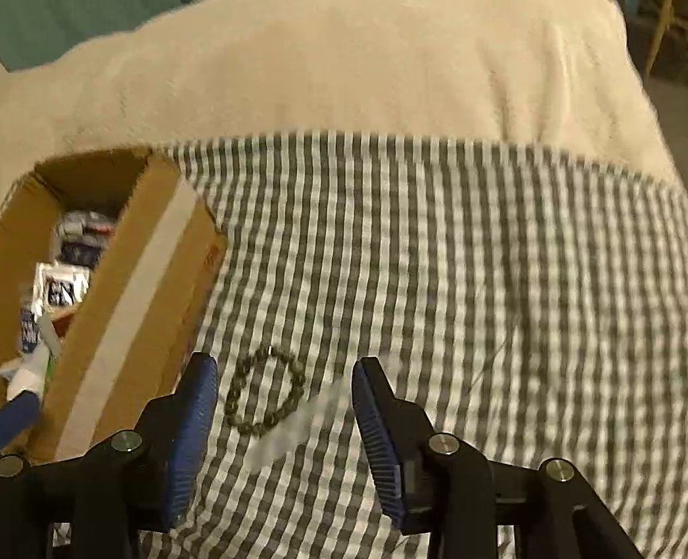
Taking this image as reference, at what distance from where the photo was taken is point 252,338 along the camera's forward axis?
371mm

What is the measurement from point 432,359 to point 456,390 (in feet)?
0.111

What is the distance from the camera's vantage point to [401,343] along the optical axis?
0.345m

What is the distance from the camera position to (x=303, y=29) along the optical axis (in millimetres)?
480

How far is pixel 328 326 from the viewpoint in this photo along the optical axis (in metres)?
0.368

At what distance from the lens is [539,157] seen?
366mm

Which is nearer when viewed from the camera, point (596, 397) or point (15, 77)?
point (596, 397)

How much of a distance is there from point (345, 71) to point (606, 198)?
1.105ft

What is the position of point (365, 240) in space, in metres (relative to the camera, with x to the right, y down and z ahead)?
(0.021, -0.038, 0.392)

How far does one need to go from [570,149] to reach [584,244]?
11.3 cm

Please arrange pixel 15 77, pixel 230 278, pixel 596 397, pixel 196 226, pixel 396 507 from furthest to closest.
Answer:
pixel 15 77
pixel 230 278
pixel 196 226
pixel 596 397
pixel 396 507

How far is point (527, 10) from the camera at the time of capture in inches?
17.78

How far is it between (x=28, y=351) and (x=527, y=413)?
478mm

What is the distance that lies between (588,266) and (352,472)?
0.272 metres

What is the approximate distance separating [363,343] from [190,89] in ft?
1.386

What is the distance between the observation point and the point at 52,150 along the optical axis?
54.8 centimetres

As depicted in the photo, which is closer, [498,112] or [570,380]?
[570,380]

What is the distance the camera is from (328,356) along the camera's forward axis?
355 mm

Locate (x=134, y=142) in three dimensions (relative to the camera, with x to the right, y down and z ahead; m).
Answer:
(-0.298, -0.199, 0.507)

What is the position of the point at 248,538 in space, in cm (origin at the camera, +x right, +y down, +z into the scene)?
(-7.1, 21.7, 28.2)

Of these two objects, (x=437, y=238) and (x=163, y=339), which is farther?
(x=437, y=238)

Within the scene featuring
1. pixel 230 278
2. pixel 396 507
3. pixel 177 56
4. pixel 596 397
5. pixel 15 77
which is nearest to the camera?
pixel 396 507

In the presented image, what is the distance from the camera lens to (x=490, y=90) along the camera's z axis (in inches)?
17.06
